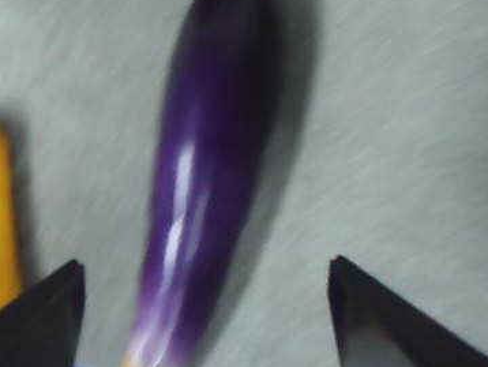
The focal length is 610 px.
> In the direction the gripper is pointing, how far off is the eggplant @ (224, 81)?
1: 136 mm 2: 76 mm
1
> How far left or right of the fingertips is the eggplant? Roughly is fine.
7 mm to the right
